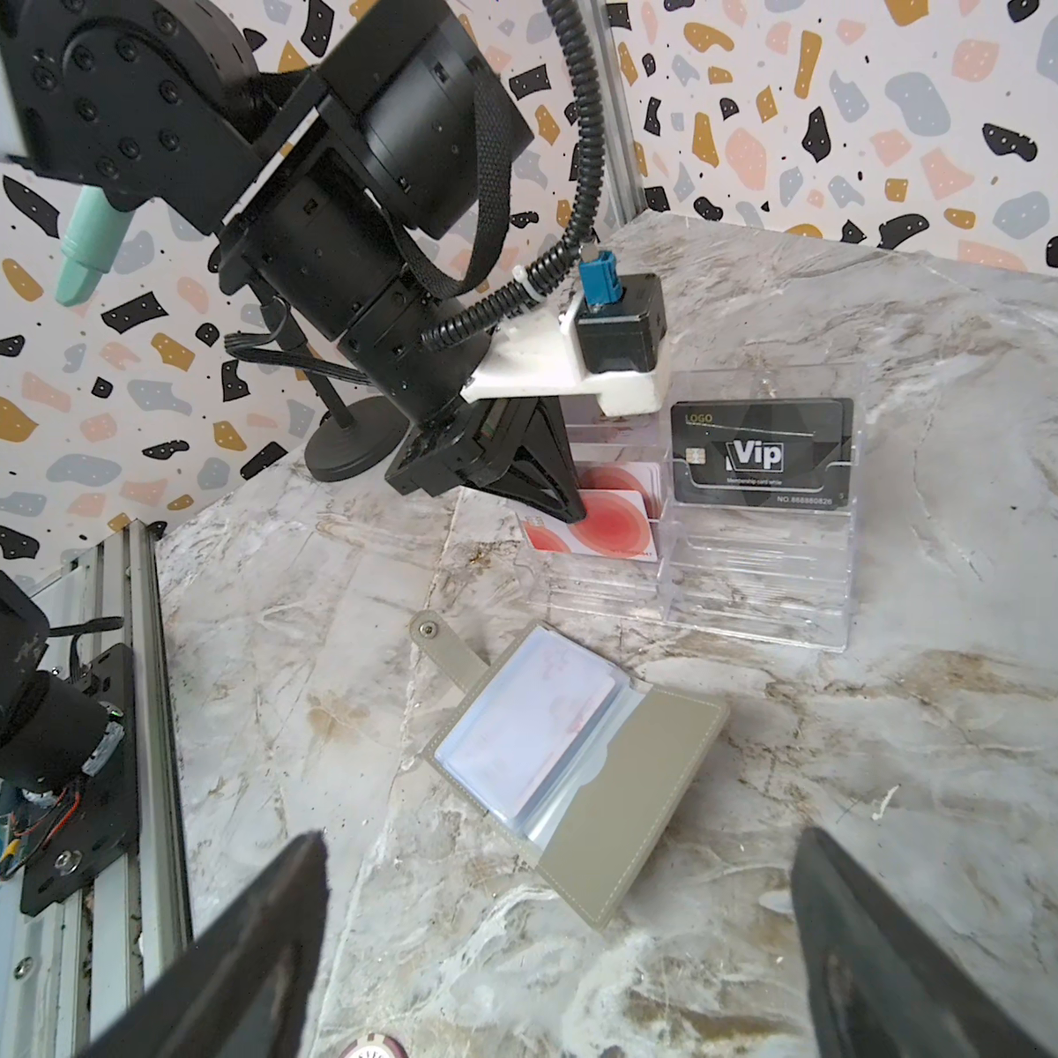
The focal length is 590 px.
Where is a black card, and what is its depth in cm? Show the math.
Pixel: (757, 453)
Endpoints: (674, 454), (851, 454)
Size in the image = 851 - 674 = 177 px
True size ≈ 9.0 cm
Distance from the camera = focal length · true size / size in the image = 590 · 9.0 / 177 = 30.0 cm
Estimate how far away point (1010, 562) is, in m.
0.314
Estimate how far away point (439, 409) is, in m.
0.284
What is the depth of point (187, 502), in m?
0.699
